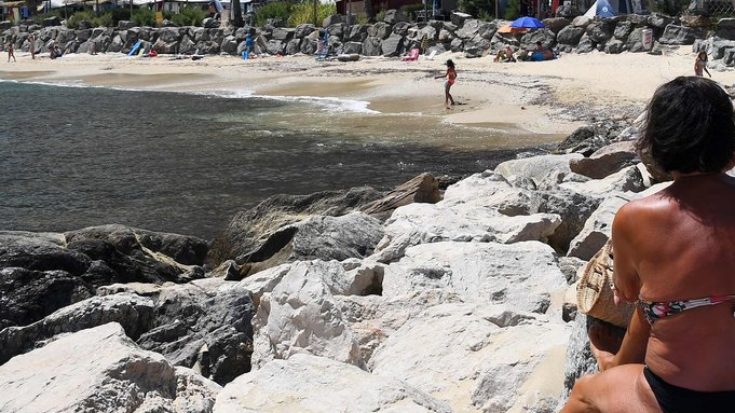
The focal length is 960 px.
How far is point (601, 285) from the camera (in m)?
3.818
